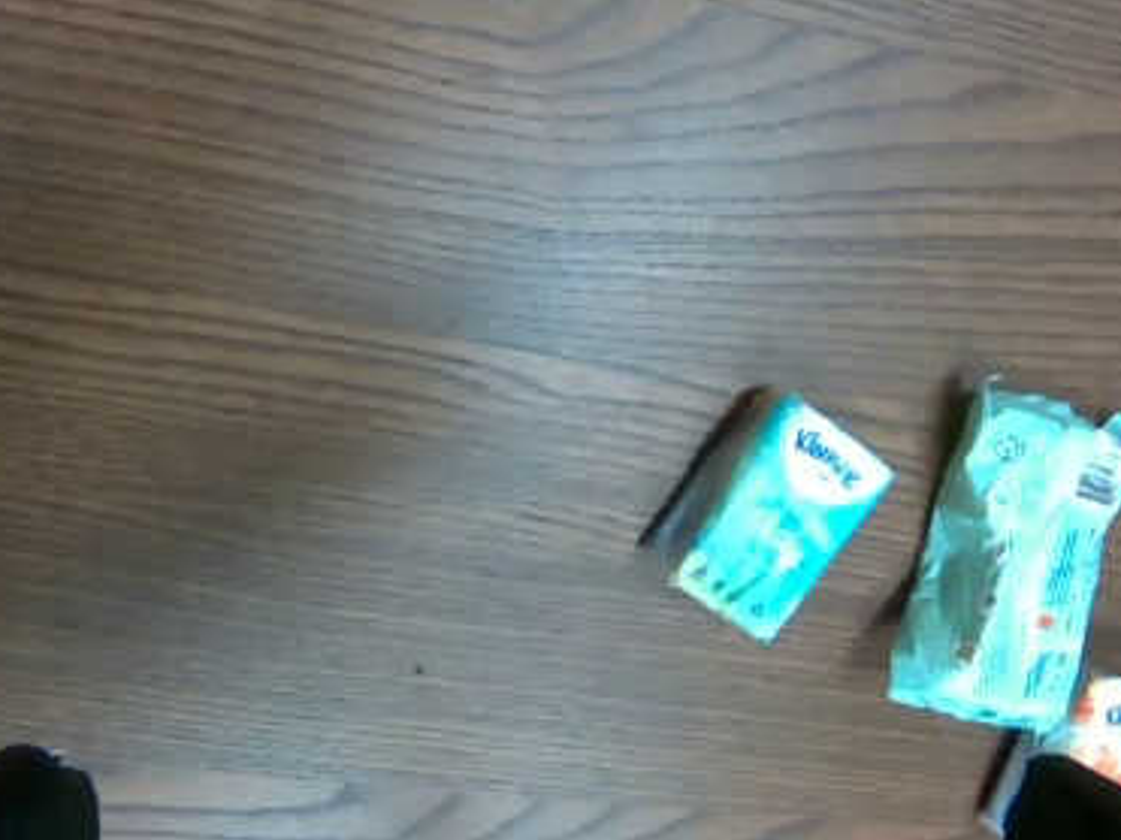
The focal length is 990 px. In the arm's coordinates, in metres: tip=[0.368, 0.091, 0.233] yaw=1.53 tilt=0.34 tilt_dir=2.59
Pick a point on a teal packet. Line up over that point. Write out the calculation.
Teal packet: pixel (1043, 472)
Where the gripper would land: (418, 428)
Gap right in the image ≈ 0.216 m
Gap up in the image ≈ -0.014 m
Image right, in the arm's axes = (cos(yaw), sin(yaw)) = (cos(1.53), sin(1.53)) = (0.041, 0.999)
Image up, in the arm's axes = (-sin(yaw), cos(yaw)) = (-0.999, 0.041)
Move = gap right · image right + gap up · image up = 0.216 · (0.041, 0.999) + (-0.014) · (-0.999, 0.041) = (0.023, 0.215) m
Target = tip + move = (0.368, 0.091) + (0.023, 0.215) = (0.391, 0.306) m
Length of the move = √(0.023² + 0.215²) = 0.216 m
Lined up to begin with (within 0.02 m)? 0.216 ≥ 0.02, so no
